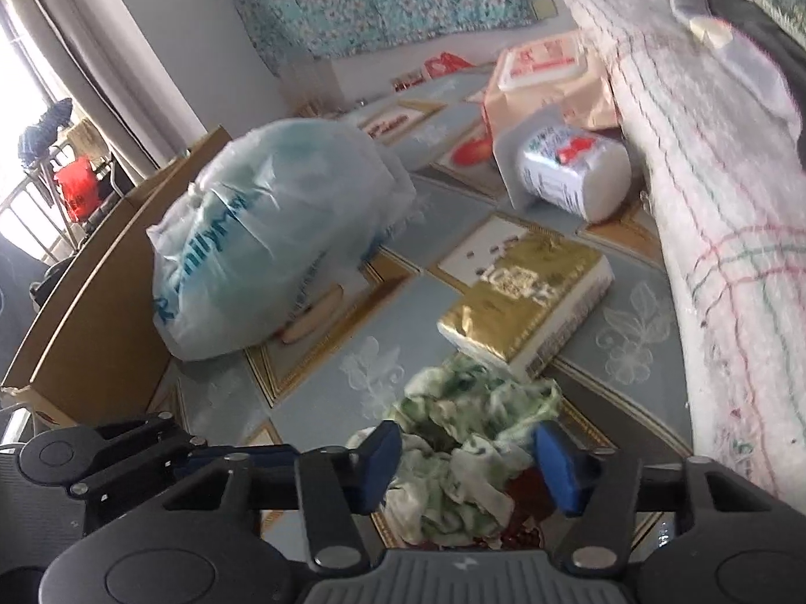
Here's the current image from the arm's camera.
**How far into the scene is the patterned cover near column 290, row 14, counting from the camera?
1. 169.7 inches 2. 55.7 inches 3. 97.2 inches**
2

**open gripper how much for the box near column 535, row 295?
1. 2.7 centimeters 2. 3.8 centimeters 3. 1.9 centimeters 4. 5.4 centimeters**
4

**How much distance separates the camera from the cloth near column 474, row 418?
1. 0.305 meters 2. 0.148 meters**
2

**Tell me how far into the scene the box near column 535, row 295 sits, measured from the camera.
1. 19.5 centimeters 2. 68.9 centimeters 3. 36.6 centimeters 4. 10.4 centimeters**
1

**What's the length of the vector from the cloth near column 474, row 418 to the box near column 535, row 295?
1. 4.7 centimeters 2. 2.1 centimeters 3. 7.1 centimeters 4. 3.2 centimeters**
3

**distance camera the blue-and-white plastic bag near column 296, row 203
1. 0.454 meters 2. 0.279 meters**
2

